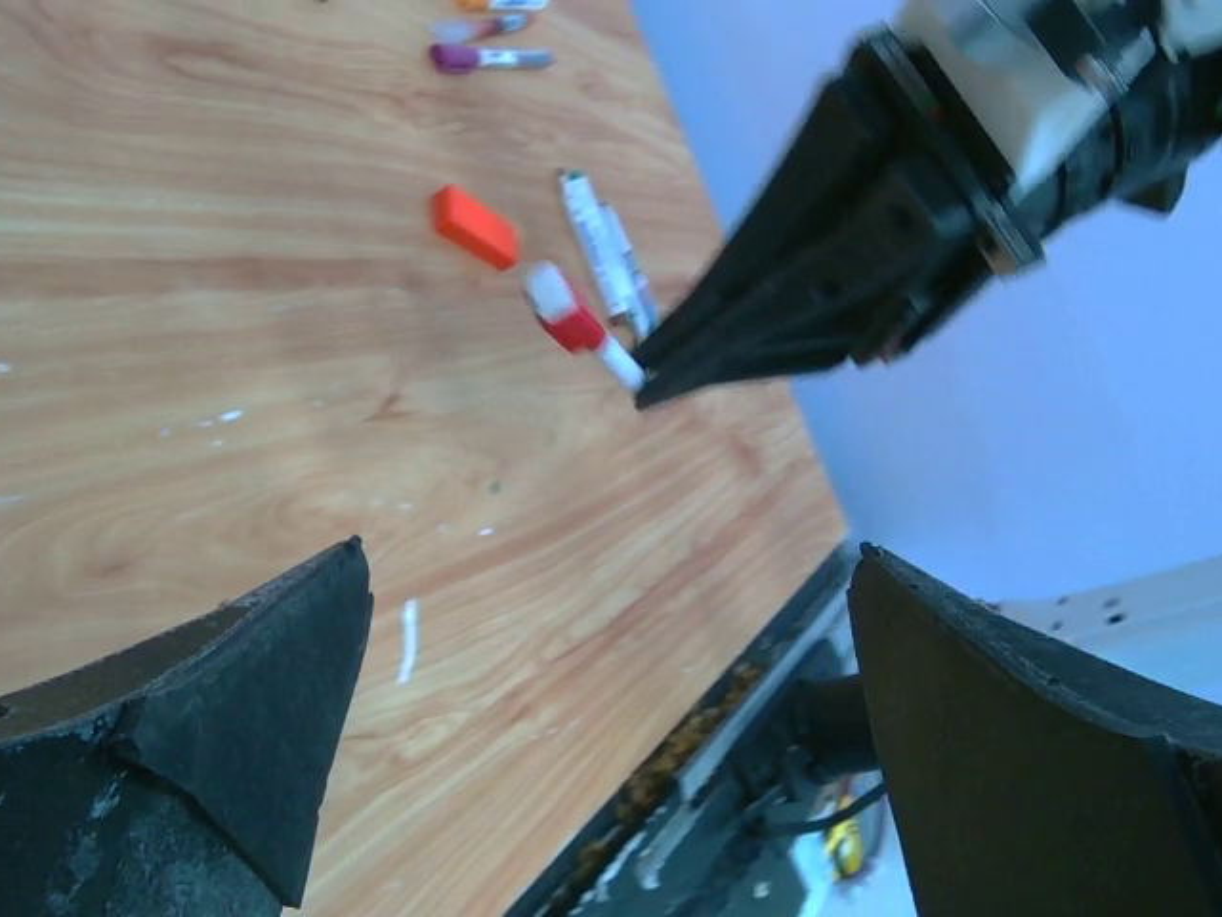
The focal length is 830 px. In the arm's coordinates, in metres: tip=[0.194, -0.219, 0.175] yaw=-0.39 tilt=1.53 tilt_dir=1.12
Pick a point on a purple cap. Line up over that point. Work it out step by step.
Purple cap: at (453, 58)
Where the gripper would land: (158, 735)
Error right in the image: about 0.037 m
Error up in the image: about 0.397 m
Image right, in the arm's axes = (cos(yaw), sin(yaw)) = (cos(-0.39), sin(-0.39)) = (0.925, -0.380)
Image up, in the arm's axes = (-sin(yaw), cos(yaw)) = (0.380, 0.925)
Move = error right * image right + error up * image up = 0.037 * (0.925, -0.380) + 0.397 * (0.380, 0.925) = (0.185, 0.353) m
Goal = tip + move = (0.194, -0.219) + (0.185, 0.353) = (0.379, 0.134) m
Distance to move = sqrt(0.185^2 + 0.353^2) = 0.399 m
Lined up before the move (within 0.02 m)? 0.399 >= 0.02, so no
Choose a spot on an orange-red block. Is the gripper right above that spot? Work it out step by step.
Orange-red block: at (470, 224)
Where the gripper would land: (158, 735)
Error right in the image: about 0.067 m
Error up in the image: about 0.276 m
Image right, in the arm's axes = (cos(yaw), sin(yaw)) = (cos(-0.39), sin(-0.39)) = (0.925, -0.380)
Image up, in the arm's axes = (-sin(yaw), cos(yaw)) = (0.380, 0.925)
Move = error right * image right + error up * image up = 0.067 * (0.925, -0.380) + 0.276 * (0.380, 0.925) = (0.167, 0.230) m
Goal = tip + move = (0.194, -0.219) + (0.167, 0.230) = (0.361, 0.011) m
Distance to move = sqrt(0.167^2 + 0.230^2) = 0.284 m
Lined up (within 0.02 m)? 0.284 >= 0.02, so no
